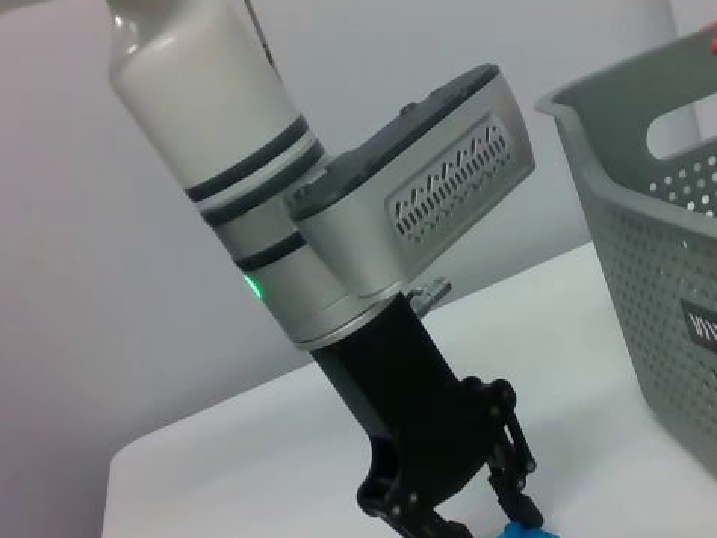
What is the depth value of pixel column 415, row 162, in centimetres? Roughly 35.6 cm
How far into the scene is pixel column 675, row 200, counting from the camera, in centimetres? Roughly 55.0 cm
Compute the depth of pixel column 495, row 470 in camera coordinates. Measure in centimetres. Roughly 45.3 cm
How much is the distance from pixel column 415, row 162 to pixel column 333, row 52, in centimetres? Roughly 47.6 cm
